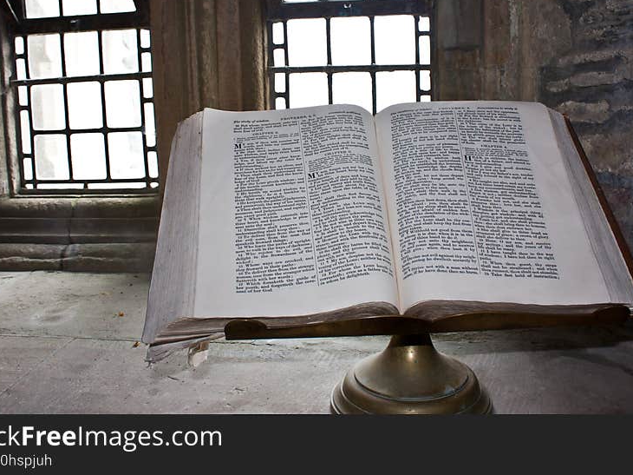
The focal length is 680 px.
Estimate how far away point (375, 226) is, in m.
0.692
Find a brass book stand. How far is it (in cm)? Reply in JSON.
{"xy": [419, 357], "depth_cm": 83.8}
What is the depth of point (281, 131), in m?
0.789
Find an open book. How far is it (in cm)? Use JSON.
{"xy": [379, 220], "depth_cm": 69.9}
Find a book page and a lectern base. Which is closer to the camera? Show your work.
Book page: pixel (484, 206), depth ≈ 71.0 cm
Lectern base: pixel (410, 383), depth ≈ 81.1 cm
Compare the depths: 71.0 < 81.1
Answer: book page
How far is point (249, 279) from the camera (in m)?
0.665
